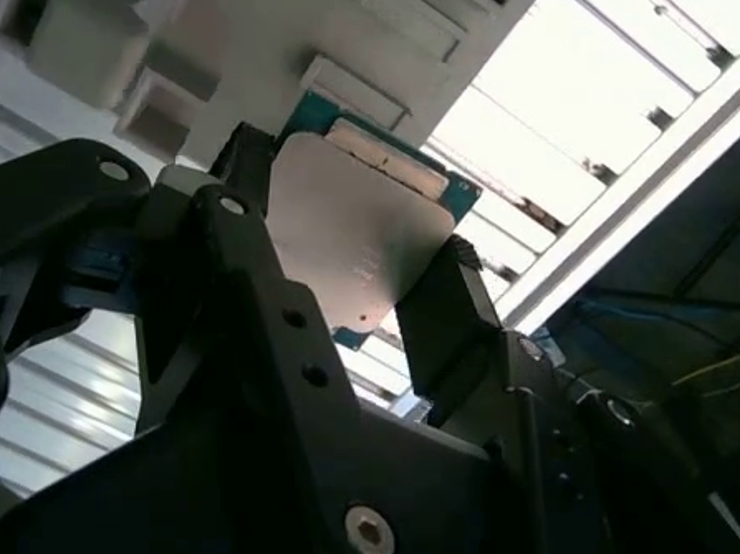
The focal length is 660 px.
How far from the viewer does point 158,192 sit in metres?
0.11

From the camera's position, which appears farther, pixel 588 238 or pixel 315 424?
pixel 588 238

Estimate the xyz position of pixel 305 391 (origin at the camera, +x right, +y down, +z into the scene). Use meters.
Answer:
(-0.008, 0.013, 0.077)

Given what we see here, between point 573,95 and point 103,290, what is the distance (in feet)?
0.99

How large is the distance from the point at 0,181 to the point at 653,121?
0.34 meters

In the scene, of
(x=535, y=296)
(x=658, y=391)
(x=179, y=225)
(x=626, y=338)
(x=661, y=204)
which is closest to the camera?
(x=179, y=225)

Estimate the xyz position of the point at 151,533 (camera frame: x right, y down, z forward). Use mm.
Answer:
(-21, 25, 62)

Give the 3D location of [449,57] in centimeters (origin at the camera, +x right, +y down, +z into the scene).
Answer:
(3.8, -10.6, 31.4)

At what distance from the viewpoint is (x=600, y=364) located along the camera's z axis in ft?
4.71

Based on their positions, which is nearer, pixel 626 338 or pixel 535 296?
pixel 535 296

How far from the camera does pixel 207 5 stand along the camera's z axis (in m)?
0.30

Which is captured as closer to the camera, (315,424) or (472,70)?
(315,424)

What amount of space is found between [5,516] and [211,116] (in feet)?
0.98

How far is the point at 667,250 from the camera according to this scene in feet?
4.29

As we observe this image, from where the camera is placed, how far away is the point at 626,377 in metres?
1.46

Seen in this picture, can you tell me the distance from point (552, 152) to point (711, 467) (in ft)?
4.24

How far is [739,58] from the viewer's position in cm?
34.2

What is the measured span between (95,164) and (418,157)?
0.07 meters

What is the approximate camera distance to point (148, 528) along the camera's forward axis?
62 millimetres

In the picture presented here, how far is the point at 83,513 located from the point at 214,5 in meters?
0.29

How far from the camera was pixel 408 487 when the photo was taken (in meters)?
0.08

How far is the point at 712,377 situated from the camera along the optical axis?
1.48 metres

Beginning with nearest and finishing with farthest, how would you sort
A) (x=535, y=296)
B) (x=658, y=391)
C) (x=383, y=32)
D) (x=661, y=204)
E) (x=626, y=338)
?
(x=383, y=32) → (x=661, y=204) → (x=535, y=296) → (x=626, y=338) → (x=658, y=391)
